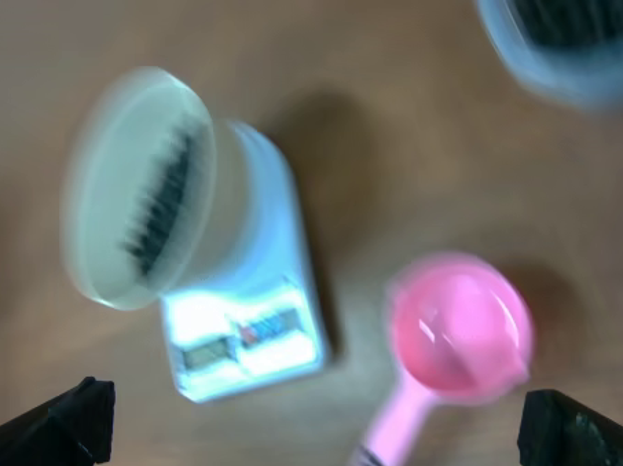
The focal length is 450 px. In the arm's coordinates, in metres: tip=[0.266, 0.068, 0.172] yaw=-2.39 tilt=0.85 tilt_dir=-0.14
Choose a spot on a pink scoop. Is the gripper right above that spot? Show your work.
Pink scoop: at (462, 334)
Spot straight below the gripper: (506, 367)
Error right in the image ~ -0.023 m
Error up in the image ~ 0.016 m
Image right, in the arm's axes = (cos(yaw), sin(yaw)) = (cos(-2.39), sin(-2.39)) = (-0.731, -0.683)
Image up, in the arm's axes = (-sin(yaw), cos(yaw)) = (0.683, -0.731)
Move = error right * image right + error up * image up = -0.023 * (-0.731, -0.683) + 0.016 * (0.683, -0.731) = (0.028, 0.004) m
Target = tip + move = (0.266, 0.068) + (0.028, 0.004) = (0.294, 0.072) m
Distance to move = sqrt(0.028**2 + 0.004**2) = 0.028 m
Lined up (within 0.02 m)? 0.028 >= 0.02, so no
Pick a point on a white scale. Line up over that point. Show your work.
White scale: at (245, 337)
Spot straight below the gripper: (506, 367)
Error right in the image ~ -0.191 m
Error up in the image ~ 0.013 m
Image right, in the arm's axes = (cos(yaw), sin(yaw)) = (cos(-2.39), sin(-2.39)) = (-0.731, -0.683)
Image up, in the arm's axes = (-sin(yaw), cos(yaw)) = (0.683, -0.731)
Move = error right * image right + error up * image up = -0.191 * (-0.731, -0.683) + 0.013 * (0.683, -0.731) = (0.148, 0.121) m
Target = tip + move = (0.266, 0.068) + (0.148, 0.121) = (0.414, 0.189) m
Distance to move = sqrt(0.148**2 + 0.121**2) = 0.191 m
Already lined up (within 0.02 m)? 0.191 >= 0.02, so no
